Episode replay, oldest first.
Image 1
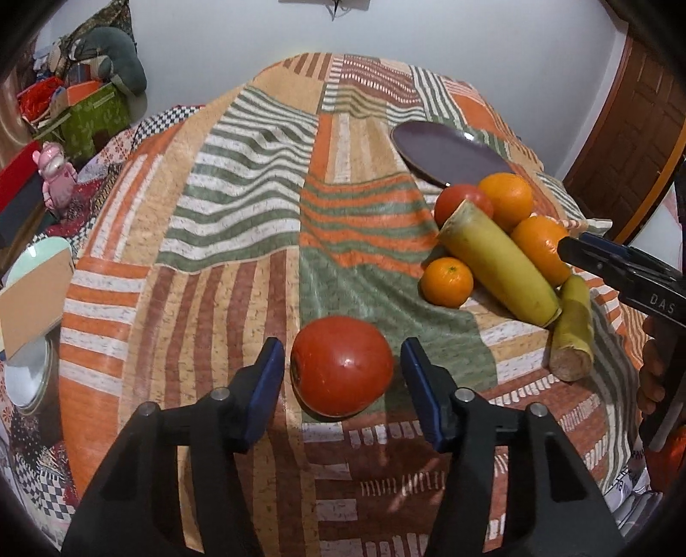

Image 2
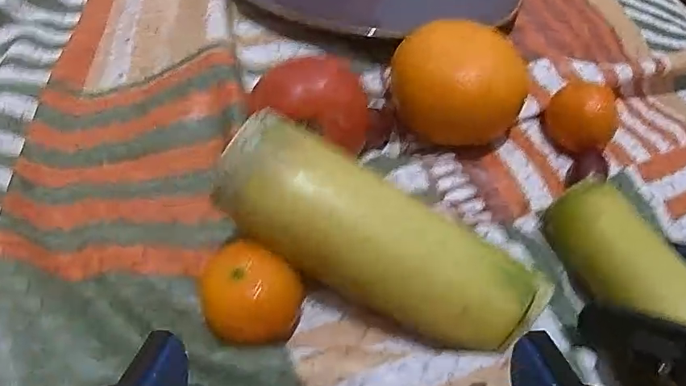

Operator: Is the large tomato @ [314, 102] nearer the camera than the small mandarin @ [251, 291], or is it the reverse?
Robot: the small mandarin
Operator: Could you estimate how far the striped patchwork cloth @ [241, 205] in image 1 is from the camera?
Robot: 7.6 inches
